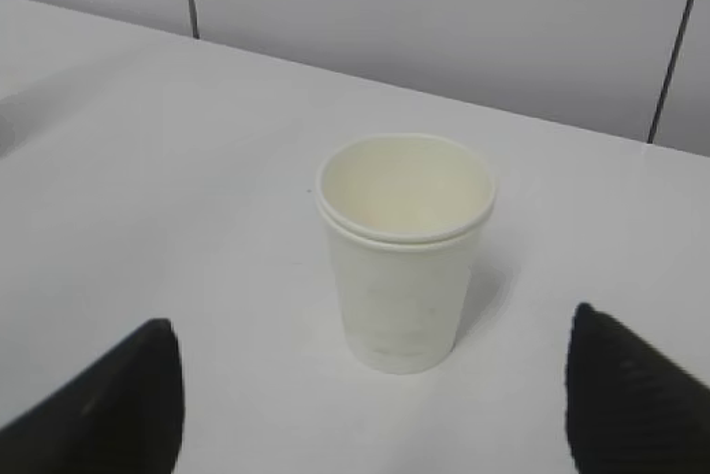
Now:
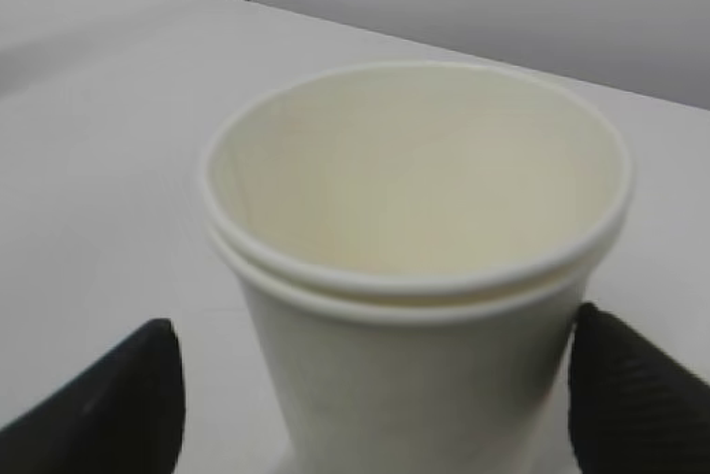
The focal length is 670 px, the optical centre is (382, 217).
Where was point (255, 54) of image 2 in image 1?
[229, 90]
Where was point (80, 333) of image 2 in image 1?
[200, 288]
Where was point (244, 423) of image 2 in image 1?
[314, 321]
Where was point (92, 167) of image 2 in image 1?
[151, 187]
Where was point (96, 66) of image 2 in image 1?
[109, 106]
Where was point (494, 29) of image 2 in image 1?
[400, 63]
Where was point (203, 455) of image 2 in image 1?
[298, 337]
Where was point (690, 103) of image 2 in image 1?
[533, 111]
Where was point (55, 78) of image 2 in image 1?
[82, 119]
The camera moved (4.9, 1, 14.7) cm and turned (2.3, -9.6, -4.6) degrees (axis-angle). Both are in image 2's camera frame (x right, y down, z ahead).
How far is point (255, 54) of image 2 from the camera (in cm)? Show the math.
Match in image 1: (229, 90)
Lens distortion: small
Corrected for the turn = (229, 90) rotated by (-2.3, 9.6, 4.6) degrees = (354, 113)
Parallax in x = 354 - 255 = 99 px
Pixels from centre = 354 - 382 = -28 px
Depth = (focal length · move right - pixels from centre · move ahead) / parallax = (670 · 4.9 - (-28) · 14.7) / 99 = (3283 - (-411.6)) / 99 = 3694.6 / 99 = 37.3 cm
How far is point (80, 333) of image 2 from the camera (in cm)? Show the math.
Match in image 1: (200, 288)
Lens distortion: small
Corrected for the turn = (200, 288) rotated by (-2.3, 9.6, 4.6) degrees = (310, 303)
Parallax in x = 310 - 80 = 230 px
Pixels from centre = 310 - 382 = -72 px
Depth = (focal length · move right - pixels from centre · move ahead) / parallax = (670 · 4.9 - (-72) · 14.7) / 230 = (3283 - (-1058.4)) / 230 = 4341.4 / 230 = 18.9 cm
